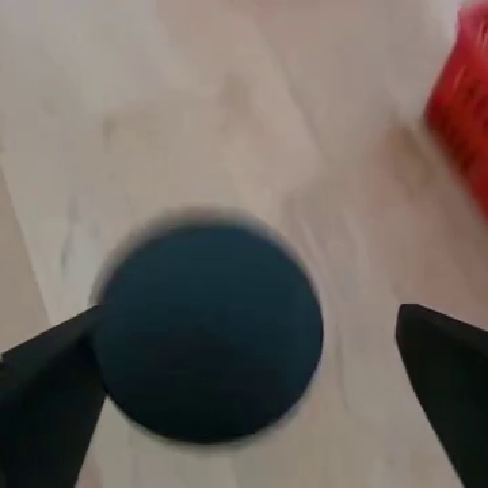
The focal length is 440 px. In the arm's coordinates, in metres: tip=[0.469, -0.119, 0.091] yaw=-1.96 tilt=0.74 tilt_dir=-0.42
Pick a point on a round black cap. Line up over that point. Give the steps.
Round black cap: at (209, 332)
Going straight down, the gripper lands at: (256, 321)
Error right in the image: about -0.013 m
Error up in the image: about -0.006 m
Image right, in the arm's axes = (cos(yaw), sin(yaw)) = (cos(-1.96), sin(-1.96)) = (-0.379, -0.925)
Image up, in the arm's axes = (-sin(yaw), cos(yaw)) = (0.925, -0.379)
Move = error right * image right + error up * image up = -0.013 * (-0.379, -0.925) + (-0.006) * (0.925, -0.379) = (-0.001, 0.014) m
Target = tip + move = (0.469, -0.119) + (-0.001, 0.014) = (0.468, -0.105) m
Distance to move = sqrt((-0.001)^2 + 0.014^2) = 0.014 m
Lined up to begin with (within 0.02 m)? 0.014 < 0.02, so yes
